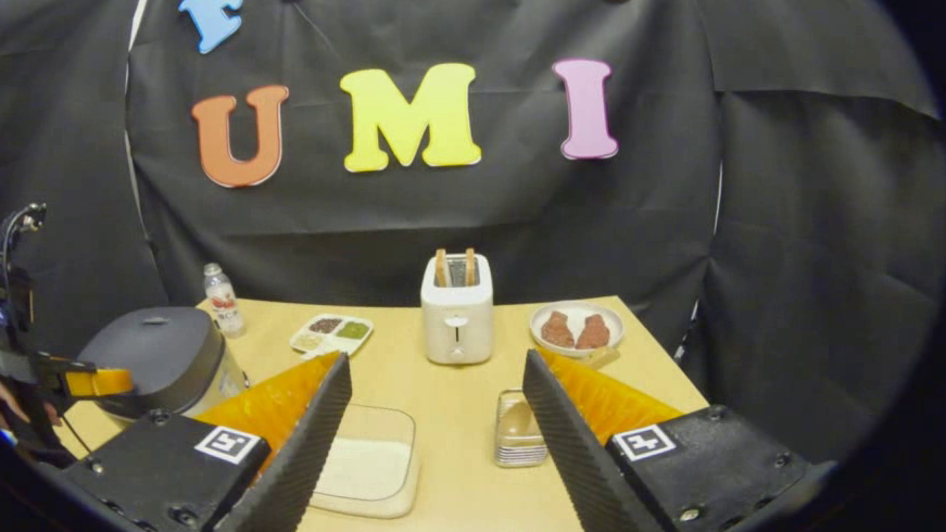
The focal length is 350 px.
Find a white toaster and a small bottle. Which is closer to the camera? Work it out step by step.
White toaster: pixel (455, 305), depth ~ 55.7 cm
Small bottle: pixel (218, 283), depth ~ 63.7 cm
Compare the depths: 55.7 < 63.7
Closer to the camera: white toaster
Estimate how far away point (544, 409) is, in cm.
10.7
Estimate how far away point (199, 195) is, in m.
0.840
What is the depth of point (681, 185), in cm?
82.6
